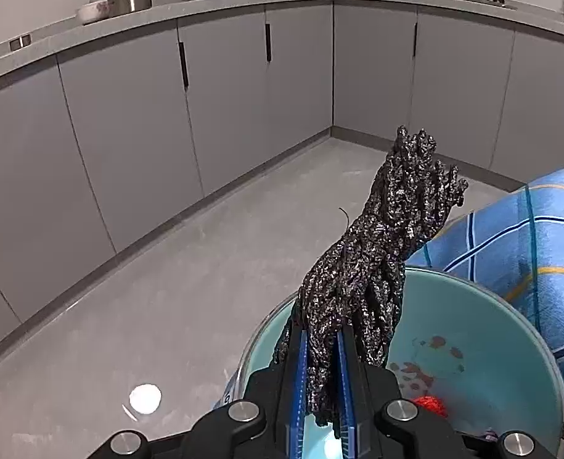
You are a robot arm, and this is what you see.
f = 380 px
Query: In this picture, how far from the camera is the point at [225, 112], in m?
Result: Around 1.30 m.
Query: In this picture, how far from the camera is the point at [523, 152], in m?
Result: Around 1.29 m.
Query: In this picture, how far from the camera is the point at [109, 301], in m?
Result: Around 1.10 m.
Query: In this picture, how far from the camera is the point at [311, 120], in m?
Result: Around 1.71 m.
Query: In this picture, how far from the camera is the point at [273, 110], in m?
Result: Around 1.50 m.
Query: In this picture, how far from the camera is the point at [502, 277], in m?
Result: Around 0.30 m.
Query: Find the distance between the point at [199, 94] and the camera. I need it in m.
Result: Around 1.18 m.
